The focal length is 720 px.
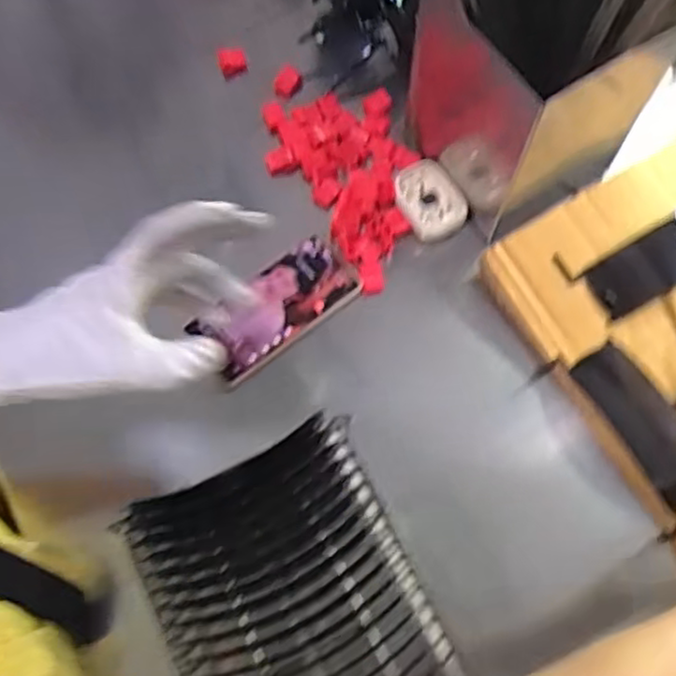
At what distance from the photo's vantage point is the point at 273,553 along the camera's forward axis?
20.69 inches

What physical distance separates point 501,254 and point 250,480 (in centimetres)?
32.0

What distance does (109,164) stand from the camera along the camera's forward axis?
840 mm

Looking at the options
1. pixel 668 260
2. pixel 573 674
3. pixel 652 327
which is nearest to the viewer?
pixel 573 674

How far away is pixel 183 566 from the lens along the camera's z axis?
0.513 m

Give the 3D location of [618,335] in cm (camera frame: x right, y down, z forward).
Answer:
(25.4, -0.2, 65.6)

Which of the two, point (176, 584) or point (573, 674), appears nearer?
point (573, 674)

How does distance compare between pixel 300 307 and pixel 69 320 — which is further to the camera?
pixel 300 307

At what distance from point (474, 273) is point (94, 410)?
0.393 m

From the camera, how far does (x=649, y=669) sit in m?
0.364

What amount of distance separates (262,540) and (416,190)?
36.3cm

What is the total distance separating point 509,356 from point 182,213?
405 millimetres

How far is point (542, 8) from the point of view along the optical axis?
57.6 cm

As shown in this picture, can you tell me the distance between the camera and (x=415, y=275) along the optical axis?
0.718 meters

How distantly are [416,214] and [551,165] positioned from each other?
5.33 inches

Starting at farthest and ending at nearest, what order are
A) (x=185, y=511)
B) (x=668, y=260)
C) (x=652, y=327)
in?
(x=668, y=260) → (x=652, y=327) → (x=185, y=511)

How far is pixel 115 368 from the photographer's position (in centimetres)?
37.3

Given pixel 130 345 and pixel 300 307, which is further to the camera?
pixel 300 307

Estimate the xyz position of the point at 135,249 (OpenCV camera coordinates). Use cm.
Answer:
(-10.1, -4.4, 36.0)

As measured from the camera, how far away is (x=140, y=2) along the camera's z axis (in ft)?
3.688

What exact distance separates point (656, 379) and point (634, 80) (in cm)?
26.7

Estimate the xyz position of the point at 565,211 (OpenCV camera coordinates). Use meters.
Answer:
(0.213, -0.119, 0.677)

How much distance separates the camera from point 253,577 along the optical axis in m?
0.518
